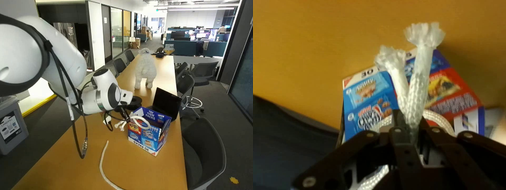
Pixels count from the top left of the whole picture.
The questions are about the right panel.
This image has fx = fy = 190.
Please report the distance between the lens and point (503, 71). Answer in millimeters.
553 mm.
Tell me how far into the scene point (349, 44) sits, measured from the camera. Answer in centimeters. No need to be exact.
44 cm.
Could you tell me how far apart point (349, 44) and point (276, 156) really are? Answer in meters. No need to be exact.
0.39 m.
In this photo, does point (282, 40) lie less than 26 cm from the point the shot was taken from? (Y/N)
N.
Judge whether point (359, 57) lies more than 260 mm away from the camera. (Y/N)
Y.
